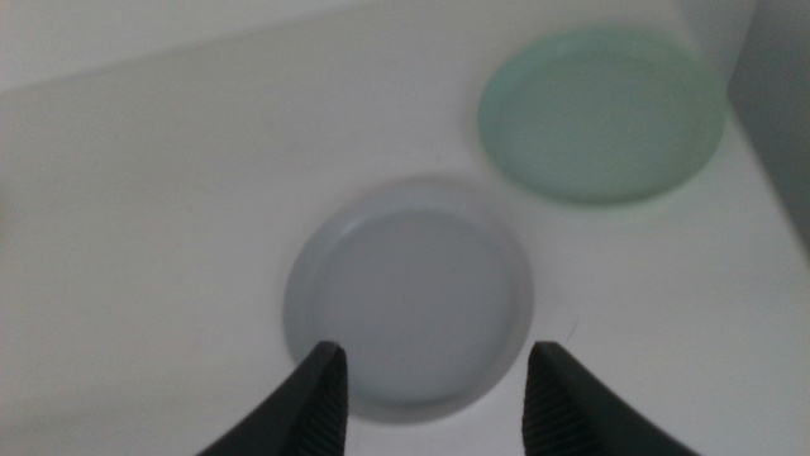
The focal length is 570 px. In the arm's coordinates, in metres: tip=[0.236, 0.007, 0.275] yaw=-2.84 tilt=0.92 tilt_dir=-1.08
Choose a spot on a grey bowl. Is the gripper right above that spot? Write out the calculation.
Grey bowl: at (411, 298)
Spot straight below the gripper: below the picture
Offset right in the picture: about -0.066 m
Offset up in the picture: about 0.141 m
Picture right, in the arm's axes = (cos(yaw), sin(yaw)) = (cos(-2.84), sin(-2.84)) = (-0.955, -0.297)
Picture up, in the arm's axes = (-sin(yaw), cos(yaw)) = (0.297, -0.955)
Move = offset right * picture right + offset up * picture up = -0.066 * (-0.955, -0.297) + 0.141 * (0.297, -0.955) = (0.105, -0.115) m
Target = tip + move = (0.236, 0.007) + (0.105, -0.115) = (0.341, -0.108) m
Length of the move = sqrt(0.105^2 + (-0.115)^2) = 0.156 m
Lined up (within 0.02 m)? 0.156 >= 0.02, so no
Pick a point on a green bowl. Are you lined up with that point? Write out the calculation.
Green bowl: at (598, 115)
Spot straight below the gripper: below the picture
Offset right in the picture: about 0.086 m
Offset up in the picture: about 0.281 m
Picture right, in the arm's axes = (cos(yaw), sin(yaw)) = (cos(-2.84), sin(-2.84)) = (-0.955, -0.297)
Picture up, in the arm's axes = (-sin(yaw), cos(yaw)) = (0.297, -0.955)
Move = offset right * picture right + offset up * picture up = 0.086 * (-0.955, -0.297) + 0.281 * (0.297, -0.955) = (0.001, -0.294) m
Target = tip + move = (0.236, 0.007) + (0.001, -0.294) = (0.237, -0.287) m
Length of the move = sqrt(0.001^2 + (-0.294)^2) = 0.294 m
Lined up (within 0.02 m)? 0.294 >= 0.02, so no
